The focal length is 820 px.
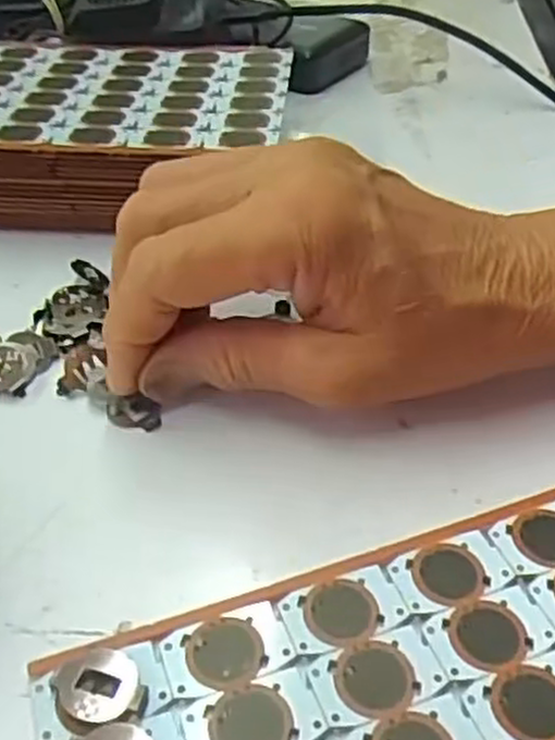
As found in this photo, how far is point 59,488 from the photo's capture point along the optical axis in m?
0.238

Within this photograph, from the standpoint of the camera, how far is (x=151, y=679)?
0.629 feet

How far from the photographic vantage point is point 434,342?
0.227 metres

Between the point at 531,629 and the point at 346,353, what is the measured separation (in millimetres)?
83

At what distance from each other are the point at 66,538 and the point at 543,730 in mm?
126

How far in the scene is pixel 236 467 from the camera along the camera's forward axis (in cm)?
24.6

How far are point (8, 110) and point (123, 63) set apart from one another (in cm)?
6.9

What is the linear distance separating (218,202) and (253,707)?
0.129m

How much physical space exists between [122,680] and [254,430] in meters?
0.090

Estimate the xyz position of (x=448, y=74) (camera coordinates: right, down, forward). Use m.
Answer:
(0.104, -0.180, 0.491)

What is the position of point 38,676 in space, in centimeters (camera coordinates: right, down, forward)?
(-5.5, 7.0, 19.3)

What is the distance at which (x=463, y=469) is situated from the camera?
9.71 inches

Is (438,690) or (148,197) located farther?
(148,197)

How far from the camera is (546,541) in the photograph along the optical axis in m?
0.222

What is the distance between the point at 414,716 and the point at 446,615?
0.027 m

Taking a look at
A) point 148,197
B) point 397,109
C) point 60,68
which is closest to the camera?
point 148,197

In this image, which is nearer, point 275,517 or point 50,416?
point 275,517

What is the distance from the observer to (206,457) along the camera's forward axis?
0.812 feet

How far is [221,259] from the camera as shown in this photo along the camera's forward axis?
215 mm

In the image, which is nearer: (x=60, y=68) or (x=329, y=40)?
(x=60, y=68)

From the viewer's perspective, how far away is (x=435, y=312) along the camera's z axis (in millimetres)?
222

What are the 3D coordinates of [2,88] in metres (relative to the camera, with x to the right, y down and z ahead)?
(-0.122, -0.125, 0.355)

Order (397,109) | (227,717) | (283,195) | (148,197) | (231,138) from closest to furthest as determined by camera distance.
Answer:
(227,717), (283,195), (148,197), (231,138), (397,109)
